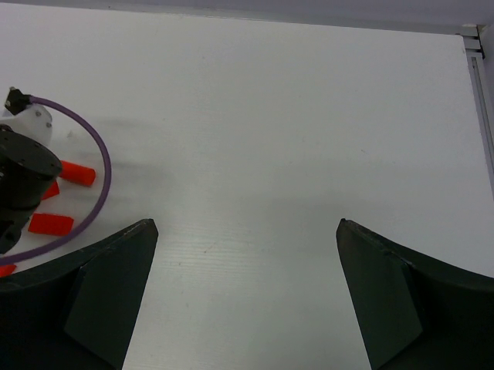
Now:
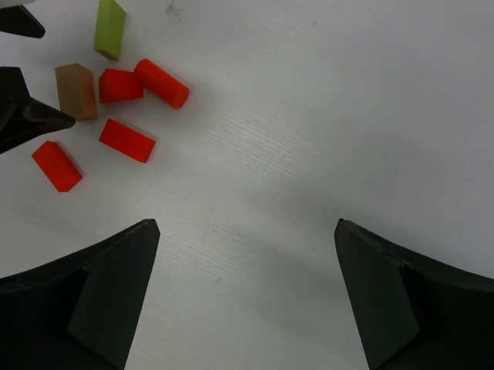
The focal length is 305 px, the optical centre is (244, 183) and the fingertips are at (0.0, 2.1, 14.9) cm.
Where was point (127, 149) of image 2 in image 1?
[52, 230]
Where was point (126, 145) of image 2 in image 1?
[50, 227]
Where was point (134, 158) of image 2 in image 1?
[58, 234]
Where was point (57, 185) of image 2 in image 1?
out of view
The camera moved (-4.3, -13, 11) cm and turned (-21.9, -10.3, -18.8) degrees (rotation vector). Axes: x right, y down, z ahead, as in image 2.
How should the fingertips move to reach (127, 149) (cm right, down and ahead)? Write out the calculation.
Same point in image 1: (52, 230)
Lens distortion: small
With the camera's turn undone = (52, 230) rotated by (21.9, 10.3, 18.8) degrees = (128, 61)
Parallax in y = 61 − 149 = -88 px
Pixels from centre = 61 − 183 = -122 px
Depth = (focal length × move down − pixels from centre × move ahead) ÷ parallax = (305 × (-13) − (-122) × 11) ÷ (-88) = (-3965 − (-1342)) ÷ (-88) = -2623 ÷ (-88) = 29.8 cm
Right of the camera = (x − centre x) × depth ÷ focal length = (127 − 244) × 29.8 ÷ 305 = -11.4 cm
Down from the camera = (y − centre y) × depth ÷ focal length = (149 − 183) × 29.8 ÷ 305 = -3.3 cm
Offset = (right, down, depth) − fingertips = (-11.4, -3.3, 29.8) − (0.0, 2.1, 14.9) = (-11.4, -5.4, 14.9) cm
Between the fingers? no
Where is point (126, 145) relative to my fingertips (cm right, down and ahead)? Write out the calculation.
Same point in image 1: (50, 227)
Lens distortion: small
With the camera's turn undone = (50, 227) rotated by (21.9, 10.3, 18.8) degrees = (127, 57)
Parallax in y = 57 − 145 = -88 px
Pixels from centre = 57 − 183 = -126 px
Depth = (focal length × move down − pixels from centre × move ahead) ÷ parallax = (305 × (-13) − (-126) × 11) ÷ (-88) = (-3965 − (-1386)) ÷ (-88) = -2579 ÷ (-88) = 29.3 cm
Right of the camera = (x − centre x) × depth ÷ focal length = (126 − 244) × 29.3 ÷ 305 = -11.3 cm
Down from the camera = (y − centre y) × depth ÷ focal length = (145 − 183) × 29.3 ÷ 305 = -3.7 cm
Offset = (right, down, depth) − fingertips = (-11.3, -3.7, 29.3) − (0.0, 2.1, 14.9) = (-11.3, -5.8, 14.4) cm
Between the fingers? no
